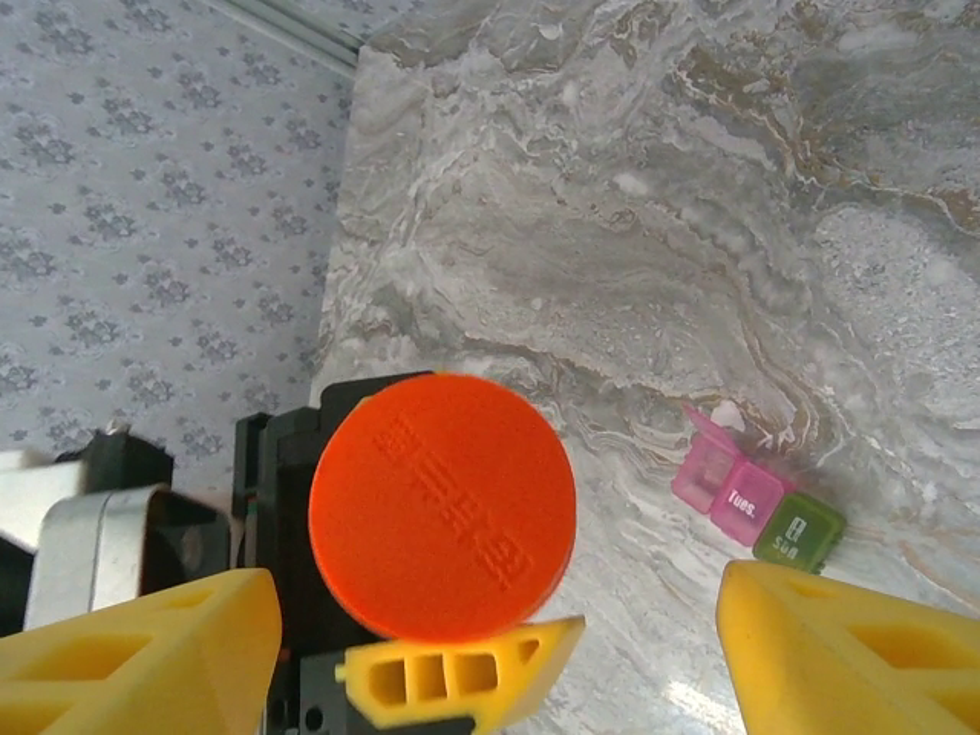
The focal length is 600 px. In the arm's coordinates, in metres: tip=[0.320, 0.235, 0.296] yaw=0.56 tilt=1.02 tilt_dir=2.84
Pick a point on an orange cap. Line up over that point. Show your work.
Orange cap: at (444, 493)
Spot straight below the gripper: (558, 587)
Error right in the image ≈ -0.015 m
Error up in the image ≈ 0.016 m
Image right, in the arm's axes = (cos(yaw), sin(yaw)) = (cos(0.56), sin(0.56)) = (0.847, 0.531)
Image up, in the arm's axes = (-sin(yaw), cos(yaw)) = (-0.531, 0.847)
Move = error right · image right + error up · image up = -0.015 · (0.847, 0.531) + 0.016 · (-0.531, 0.847) = (-0.021, 0.006) m
Target = tip + move = (0.320, 0.235) + (-0.021, 0.006) = (0.299, 0.241) m
Length of the move = √((-0.021)² + 0.006²) = 0.022 m
Lined up before moving (within 0.02 m)? 0.022 ≥ 0.02, so no
